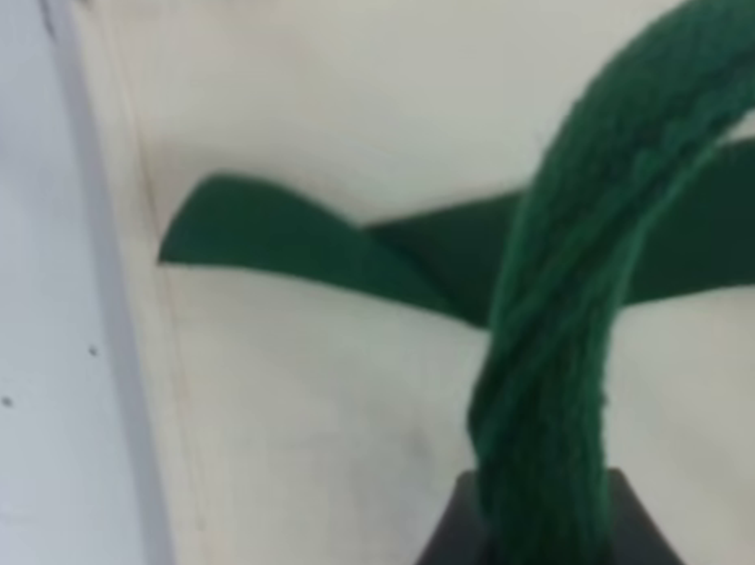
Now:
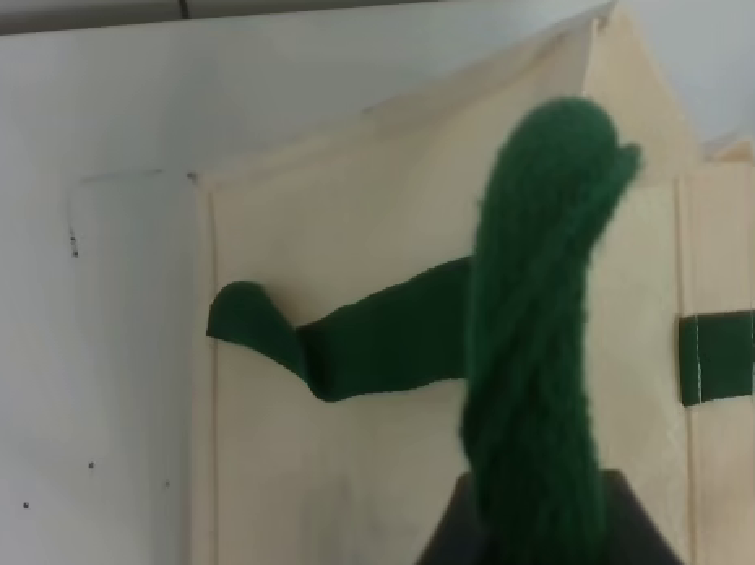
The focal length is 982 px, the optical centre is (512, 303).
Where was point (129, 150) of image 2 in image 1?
out of view
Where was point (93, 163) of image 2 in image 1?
out of view
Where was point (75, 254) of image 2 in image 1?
[55, 15]
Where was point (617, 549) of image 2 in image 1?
on the gripper
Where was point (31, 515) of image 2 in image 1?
[14, 408]
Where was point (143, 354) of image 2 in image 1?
[163, 182]
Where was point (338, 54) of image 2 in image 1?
out of view
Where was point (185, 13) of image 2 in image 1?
out of view
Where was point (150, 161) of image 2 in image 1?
out of view
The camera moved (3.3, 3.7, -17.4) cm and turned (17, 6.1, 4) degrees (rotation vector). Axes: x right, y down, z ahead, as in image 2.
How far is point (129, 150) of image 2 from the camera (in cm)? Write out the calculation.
Match in image 1: out of view, so can't triangulate
Depth by eye ≈ 48.5 cm
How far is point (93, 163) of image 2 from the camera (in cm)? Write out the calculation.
Match in image 1: out of view, so can't triangulate
Depth by eye ≈ 48.0 cm
